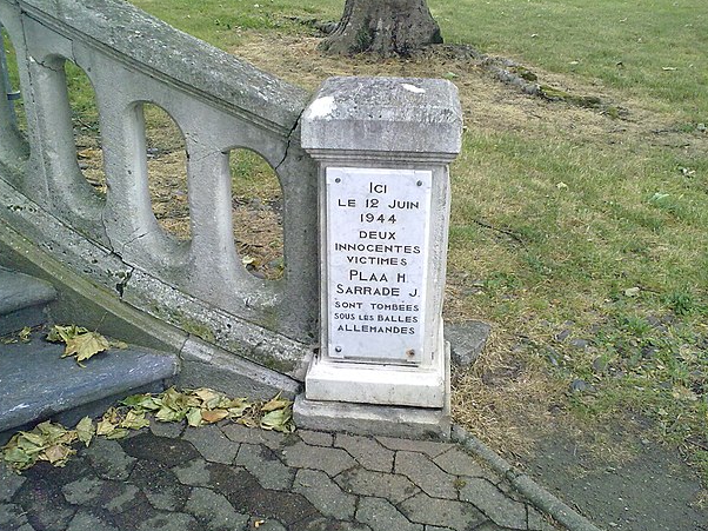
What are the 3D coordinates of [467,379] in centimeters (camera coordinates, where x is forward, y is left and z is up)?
(355, -53, -53)

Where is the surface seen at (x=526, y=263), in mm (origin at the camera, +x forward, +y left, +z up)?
(4662, -1054, 14)

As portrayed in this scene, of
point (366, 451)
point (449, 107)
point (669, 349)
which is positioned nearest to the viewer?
point (449, 107)

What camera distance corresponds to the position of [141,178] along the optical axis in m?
3.13

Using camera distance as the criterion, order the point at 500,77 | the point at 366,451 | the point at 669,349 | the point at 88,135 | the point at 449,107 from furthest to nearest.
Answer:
the point at 500,77, the point at 88,135, the point at 669,349, the point at 366,451, the point at 449,107

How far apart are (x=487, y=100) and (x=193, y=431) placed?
6289mm

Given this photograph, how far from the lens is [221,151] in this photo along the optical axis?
291 cm

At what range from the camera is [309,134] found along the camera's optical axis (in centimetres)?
263

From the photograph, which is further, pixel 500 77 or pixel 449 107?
pixel 500 77

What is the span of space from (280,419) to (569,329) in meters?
1.71

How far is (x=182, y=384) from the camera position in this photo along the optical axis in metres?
3.28

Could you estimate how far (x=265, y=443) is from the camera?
10.00ft

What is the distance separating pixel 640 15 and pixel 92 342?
44.0ft

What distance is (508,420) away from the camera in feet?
10.8

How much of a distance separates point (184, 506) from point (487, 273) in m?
2.45

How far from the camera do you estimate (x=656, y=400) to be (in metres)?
3.45

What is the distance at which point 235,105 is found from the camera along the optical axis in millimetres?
2765

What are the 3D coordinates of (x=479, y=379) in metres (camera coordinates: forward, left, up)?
(3.57, -0.59, -0.53)

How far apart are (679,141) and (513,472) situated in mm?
5321

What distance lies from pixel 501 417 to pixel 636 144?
4637 mm

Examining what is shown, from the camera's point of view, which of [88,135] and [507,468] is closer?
[507,468]

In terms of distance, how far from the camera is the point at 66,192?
328 cm

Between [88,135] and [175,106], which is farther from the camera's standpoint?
[88,135]
